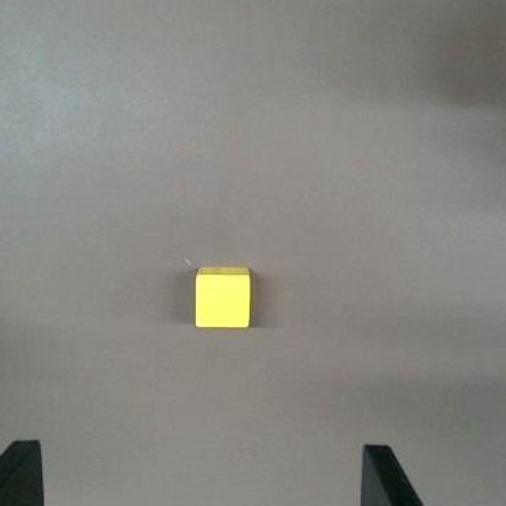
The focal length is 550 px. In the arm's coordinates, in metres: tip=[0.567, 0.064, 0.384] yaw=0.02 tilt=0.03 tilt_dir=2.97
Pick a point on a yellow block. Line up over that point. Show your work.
Yellow block: pixel (221, 286)
Going straight down, the gripper lands at: (240, 284)
Gap right in the image: about -0.017 m
Gap up in the image: about -0.003 m
Image right, in the arm's axes = (cos(yaw), sin(yaw)) = (cos(0.02), sin(0.02)) = (1.000, 0.020)
Image up, in the arm's axes = (-sin(yaw), cos(yaw)) = (-0.020, 1.000)
Move = gap right * image right + gap up * image up = -0.017 * (1.000, 0.020) + (-0.003) * (-0.020, 1.000) = (-0.017, -0.003) m
Goal = tip + move = (0.567, 0.064) + (-0.017, -0.003) = (0.550, 0.061) m
Distance to move = sqrt((-0.017)^2 + (-0.003)^2) = 0.017 m
Lined up to begin with (within 0.02 m)? 0.017 < 0.02, so yes
